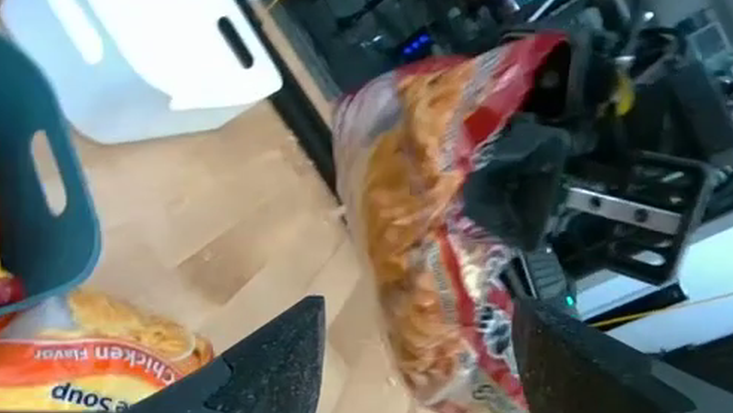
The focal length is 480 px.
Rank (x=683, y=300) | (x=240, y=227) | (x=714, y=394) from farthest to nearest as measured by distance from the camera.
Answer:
(x=683, y=300), (x=240, y=227), (x=714, y=394)

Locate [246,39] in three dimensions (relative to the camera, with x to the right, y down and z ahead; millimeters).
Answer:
(-122, -169, 499)

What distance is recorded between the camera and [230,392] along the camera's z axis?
62 mm

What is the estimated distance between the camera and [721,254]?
2.840 meters

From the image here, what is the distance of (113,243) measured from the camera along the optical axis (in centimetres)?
33.8

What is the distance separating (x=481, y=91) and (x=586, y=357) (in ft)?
0.241

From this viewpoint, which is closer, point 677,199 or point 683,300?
point 677,199

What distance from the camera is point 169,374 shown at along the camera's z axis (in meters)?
0.267

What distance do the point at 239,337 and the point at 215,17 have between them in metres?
0.316

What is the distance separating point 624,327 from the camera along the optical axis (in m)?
2.876

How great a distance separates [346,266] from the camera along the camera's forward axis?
0.594 m

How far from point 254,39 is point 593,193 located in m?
0.390

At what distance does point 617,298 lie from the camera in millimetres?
2857

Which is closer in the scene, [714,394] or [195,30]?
[714,394]

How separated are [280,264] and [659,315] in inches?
119.21

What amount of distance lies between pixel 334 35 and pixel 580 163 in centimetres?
336.7

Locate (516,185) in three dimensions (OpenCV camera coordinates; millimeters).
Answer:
(72, -10, 232)

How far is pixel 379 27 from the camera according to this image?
131.33 inches

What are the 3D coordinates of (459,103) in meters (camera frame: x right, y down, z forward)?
(0.024, -0.026, 0.126)

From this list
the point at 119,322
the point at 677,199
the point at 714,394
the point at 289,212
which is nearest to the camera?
the point at 714,394

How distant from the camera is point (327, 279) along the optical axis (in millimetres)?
540

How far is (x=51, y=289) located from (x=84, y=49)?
19.3 cm
